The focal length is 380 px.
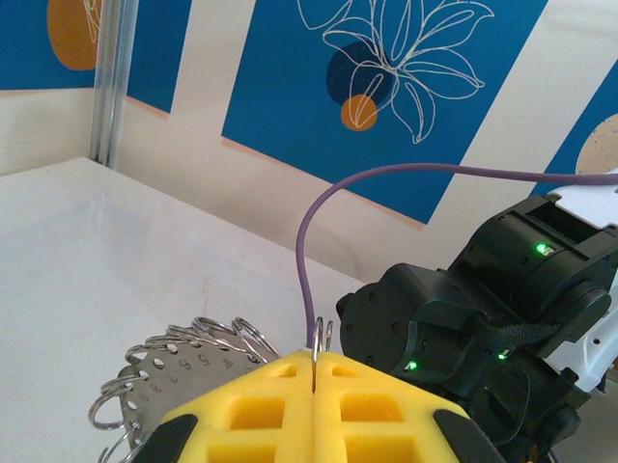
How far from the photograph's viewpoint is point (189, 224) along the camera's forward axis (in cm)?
64.9

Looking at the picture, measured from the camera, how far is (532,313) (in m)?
0.226

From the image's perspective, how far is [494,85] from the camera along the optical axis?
22.78 inches

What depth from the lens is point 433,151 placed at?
636 millimetres

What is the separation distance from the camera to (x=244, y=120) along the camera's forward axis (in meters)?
0.695

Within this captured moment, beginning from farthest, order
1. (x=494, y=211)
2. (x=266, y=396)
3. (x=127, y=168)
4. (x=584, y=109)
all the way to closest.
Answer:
(x=127, y=168) → (x=494, y=211) → (x=584, y=109) → (x=266, y=396)

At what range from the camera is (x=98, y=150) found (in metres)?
0.763

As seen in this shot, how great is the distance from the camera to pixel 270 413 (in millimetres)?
72

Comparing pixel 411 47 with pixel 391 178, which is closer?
pixel 411 47

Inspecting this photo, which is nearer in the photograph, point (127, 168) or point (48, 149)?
point (48, 149)

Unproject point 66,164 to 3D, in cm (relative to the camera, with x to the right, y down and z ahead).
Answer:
(-44.1, -12.0, 68.2)

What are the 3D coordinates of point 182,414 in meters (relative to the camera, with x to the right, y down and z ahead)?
(-0.022, 0.032, 0.065)

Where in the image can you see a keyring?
(320, 335)

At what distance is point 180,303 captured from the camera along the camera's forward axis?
0.480 metres

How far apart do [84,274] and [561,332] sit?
49.2cm

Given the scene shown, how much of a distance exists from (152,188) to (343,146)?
1.204 ft

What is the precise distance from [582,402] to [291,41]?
0.623m
